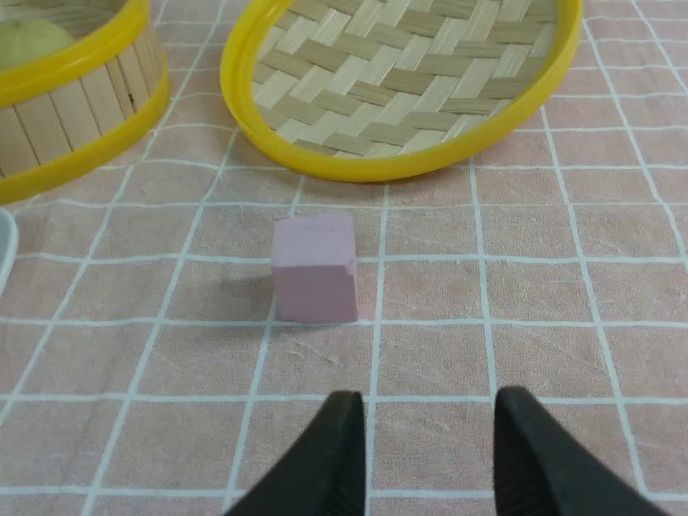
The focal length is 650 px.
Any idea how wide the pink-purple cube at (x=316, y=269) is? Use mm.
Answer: Probably around 35 mm.
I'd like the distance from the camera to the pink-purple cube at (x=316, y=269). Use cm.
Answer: Approximately 26.8 cm.
